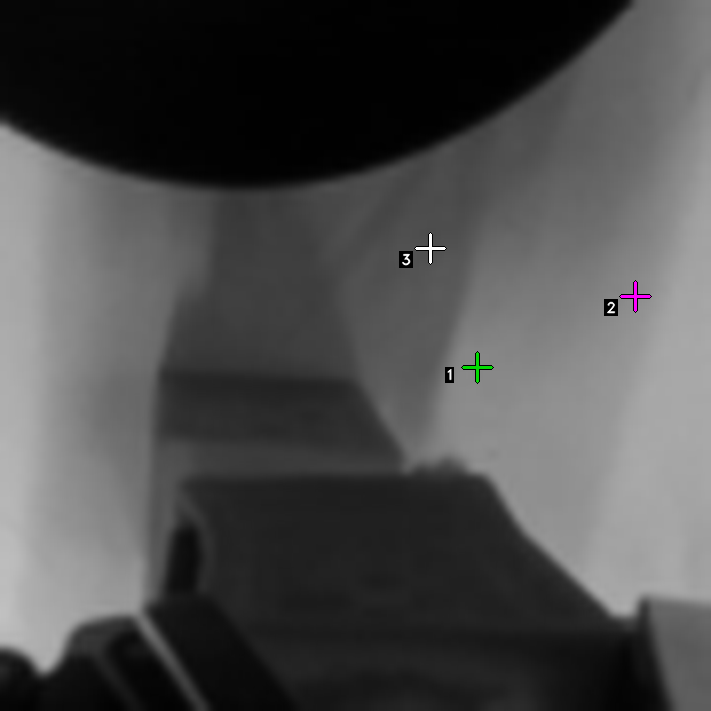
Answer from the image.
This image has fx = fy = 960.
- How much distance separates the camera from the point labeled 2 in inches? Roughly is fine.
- 10 inches.
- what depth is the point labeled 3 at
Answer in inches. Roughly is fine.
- 10 inches.
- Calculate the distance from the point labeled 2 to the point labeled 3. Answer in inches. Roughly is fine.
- 2 inches.
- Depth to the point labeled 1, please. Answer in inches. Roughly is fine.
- 10 inches.
